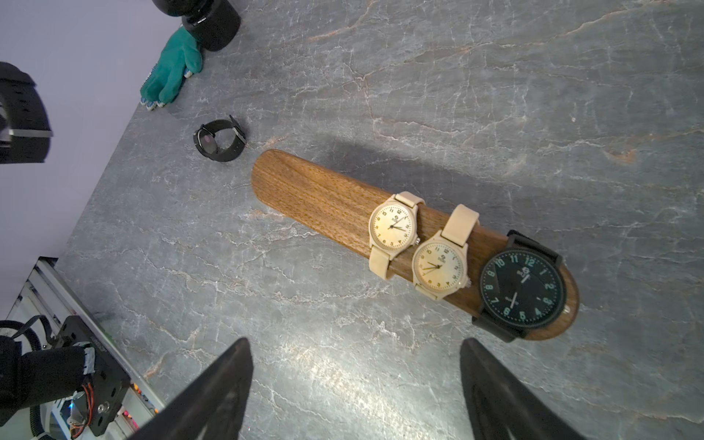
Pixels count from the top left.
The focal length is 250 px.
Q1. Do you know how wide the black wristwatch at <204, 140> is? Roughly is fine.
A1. 72 mm

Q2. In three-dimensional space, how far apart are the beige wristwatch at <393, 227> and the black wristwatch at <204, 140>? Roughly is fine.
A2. 338 mm

